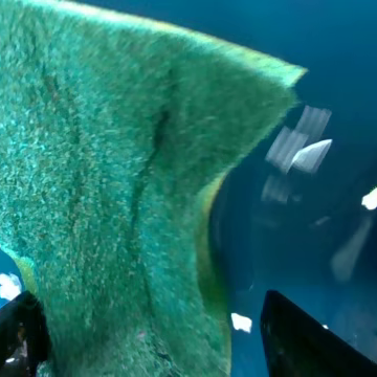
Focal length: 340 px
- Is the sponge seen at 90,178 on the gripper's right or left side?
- Left
